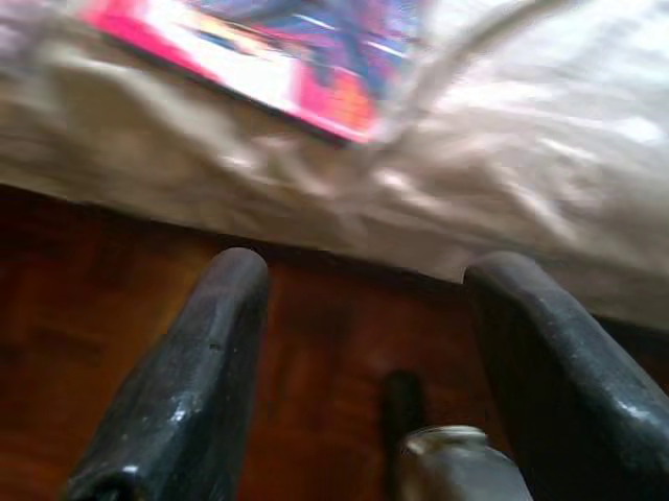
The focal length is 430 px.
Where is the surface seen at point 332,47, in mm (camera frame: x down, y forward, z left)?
(-144, 298, 3)

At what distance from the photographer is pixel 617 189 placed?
0.966ft

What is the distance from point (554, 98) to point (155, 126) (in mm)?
286

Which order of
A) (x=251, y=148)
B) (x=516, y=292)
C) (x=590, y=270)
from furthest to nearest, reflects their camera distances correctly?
1. (x=590, y=270)
2. (x=251, y=148)
3. (x=516, y=292)

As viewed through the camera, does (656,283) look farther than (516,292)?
Yes

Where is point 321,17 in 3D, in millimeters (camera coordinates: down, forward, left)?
(-167, 300, 11)

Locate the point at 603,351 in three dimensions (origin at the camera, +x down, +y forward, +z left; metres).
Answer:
(0.015, 0.062, -0.040)

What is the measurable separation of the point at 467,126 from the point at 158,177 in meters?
0.224

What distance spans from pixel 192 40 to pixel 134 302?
69.5 centimetres

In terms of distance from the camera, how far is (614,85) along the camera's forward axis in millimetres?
308

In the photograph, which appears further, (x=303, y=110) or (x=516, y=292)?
(x=303, y=110)

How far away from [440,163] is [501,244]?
0.076 meters

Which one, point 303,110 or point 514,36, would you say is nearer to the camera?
point 303,110

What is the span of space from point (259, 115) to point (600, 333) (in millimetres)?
263

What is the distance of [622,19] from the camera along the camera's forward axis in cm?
32.0

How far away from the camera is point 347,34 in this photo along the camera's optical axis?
301mm

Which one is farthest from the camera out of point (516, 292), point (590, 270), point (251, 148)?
point (590, 270)

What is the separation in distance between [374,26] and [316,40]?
4.6cm

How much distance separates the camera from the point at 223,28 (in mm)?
294

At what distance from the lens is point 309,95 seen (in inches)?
11.38

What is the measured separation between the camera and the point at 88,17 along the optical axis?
29.2 cm

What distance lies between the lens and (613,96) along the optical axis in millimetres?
306

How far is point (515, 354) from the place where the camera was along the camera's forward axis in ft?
0.254
